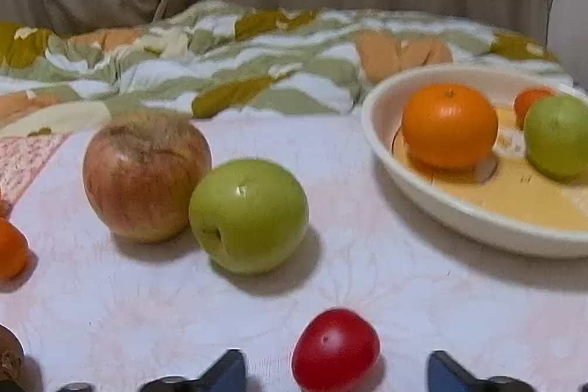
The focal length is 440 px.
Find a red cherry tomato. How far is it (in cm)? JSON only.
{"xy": [339, 348], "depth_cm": 15.3}
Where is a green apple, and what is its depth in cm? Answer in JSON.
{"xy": [247, 210], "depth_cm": 18.0}
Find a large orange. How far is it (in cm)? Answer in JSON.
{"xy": [449, 120], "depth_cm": 22.7}
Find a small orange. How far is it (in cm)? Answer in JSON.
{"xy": [0, 247], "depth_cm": 19.1}
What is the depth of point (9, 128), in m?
0.655
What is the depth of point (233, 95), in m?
0.709
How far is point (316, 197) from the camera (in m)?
0.248
